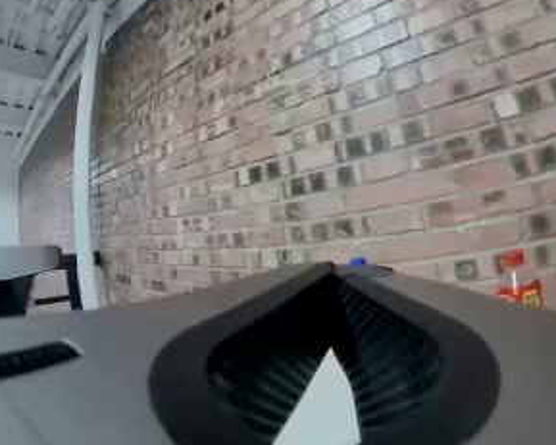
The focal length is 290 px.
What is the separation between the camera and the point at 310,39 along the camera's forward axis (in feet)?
2.241

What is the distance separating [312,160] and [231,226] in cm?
36.7

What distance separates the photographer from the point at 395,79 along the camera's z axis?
0.560 meters

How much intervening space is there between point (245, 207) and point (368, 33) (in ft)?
2.011

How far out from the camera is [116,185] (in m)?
1.573

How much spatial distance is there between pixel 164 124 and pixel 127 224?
0.590 m

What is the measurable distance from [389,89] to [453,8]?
0.243m

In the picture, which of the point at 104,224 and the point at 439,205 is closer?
the point at 439,205

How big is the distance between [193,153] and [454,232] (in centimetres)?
89.8

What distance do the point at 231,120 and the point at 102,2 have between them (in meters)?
1.627

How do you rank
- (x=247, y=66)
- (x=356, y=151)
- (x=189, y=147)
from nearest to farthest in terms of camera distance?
(x=356, y=151) → (x=247, y=66) → (x=189, y=147)

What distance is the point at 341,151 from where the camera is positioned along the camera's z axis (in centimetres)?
67.9

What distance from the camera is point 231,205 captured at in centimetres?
95.1

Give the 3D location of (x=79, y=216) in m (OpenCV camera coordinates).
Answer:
(-1.102, 0.030, 1.560)

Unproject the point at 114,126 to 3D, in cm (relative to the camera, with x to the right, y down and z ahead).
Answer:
(-97.6, -49.8, 157.5)

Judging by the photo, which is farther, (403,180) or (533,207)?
(403,180)

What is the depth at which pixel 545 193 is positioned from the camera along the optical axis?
42.0 cm

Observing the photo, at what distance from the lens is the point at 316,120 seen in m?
0.710

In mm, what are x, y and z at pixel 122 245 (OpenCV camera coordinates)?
(-830, 157, 1571)

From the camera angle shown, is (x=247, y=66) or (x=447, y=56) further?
(x=247, y=66)

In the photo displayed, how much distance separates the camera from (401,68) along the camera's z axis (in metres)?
0.546

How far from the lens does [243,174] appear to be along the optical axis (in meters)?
0.903

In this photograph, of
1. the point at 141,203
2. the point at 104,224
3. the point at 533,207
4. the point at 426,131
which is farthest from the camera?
the point at 104,224
